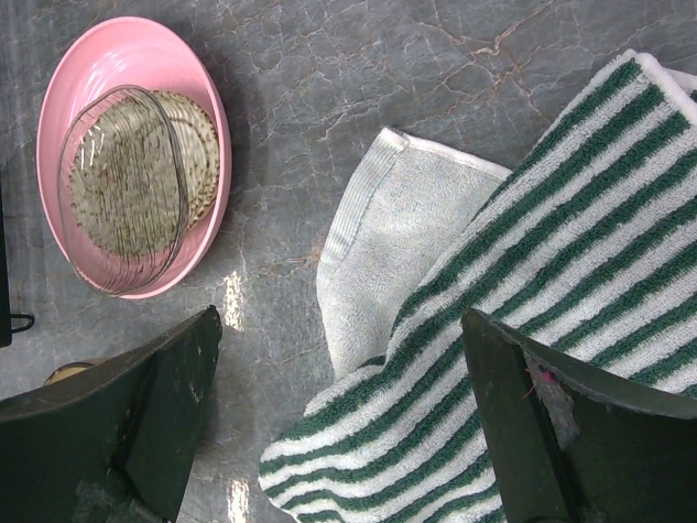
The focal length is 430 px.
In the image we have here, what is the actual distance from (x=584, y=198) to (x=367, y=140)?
12.2cm

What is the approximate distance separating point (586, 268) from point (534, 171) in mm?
51

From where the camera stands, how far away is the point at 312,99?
270 mm

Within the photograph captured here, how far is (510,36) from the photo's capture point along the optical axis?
219 mm

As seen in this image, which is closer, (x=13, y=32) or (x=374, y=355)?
(x=374, y=355)

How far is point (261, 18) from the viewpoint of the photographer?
0.280 m

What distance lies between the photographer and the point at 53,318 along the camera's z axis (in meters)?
0.411

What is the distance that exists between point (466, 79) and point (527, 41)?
3.4 centimetres

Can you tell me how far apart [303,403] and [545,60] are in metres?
0.250

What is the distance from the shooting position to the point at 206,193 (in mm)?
299

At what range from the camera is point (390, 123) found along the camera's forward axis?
250 millimetres

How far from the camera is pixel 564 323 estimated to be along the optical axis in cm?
20.6

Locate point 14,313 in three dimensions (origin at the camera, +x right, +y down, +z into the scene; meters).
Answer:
(-0.345, 0.053, 0.438)

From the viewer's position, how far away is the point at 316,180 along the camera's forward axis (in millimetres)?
274

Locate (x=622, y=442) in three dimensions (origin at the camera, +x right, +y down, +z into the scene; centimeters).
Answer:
(4.2, 2.7, 6.5)

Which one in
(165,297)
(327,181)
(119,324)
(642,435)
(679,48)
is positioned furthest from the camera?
(119,324)

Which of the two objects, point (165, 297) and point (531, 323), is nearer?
point (531, 323)

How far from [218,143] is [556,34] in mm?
198

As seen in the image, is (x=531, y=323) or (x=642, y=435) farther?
(x=531, y=323)

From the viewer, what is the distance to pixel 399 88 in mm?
246

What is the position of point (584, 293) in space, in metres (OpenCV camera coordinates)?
(0.110, 0.015, 0.201)

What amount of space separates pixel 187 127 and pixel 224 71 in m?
0.047

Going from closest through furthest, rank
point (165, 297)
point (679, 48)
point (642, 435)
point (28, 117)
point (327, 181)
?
point (642, 435)
point (679, 48)
point (327, 181)
point (165, 297)
point (28, 117)
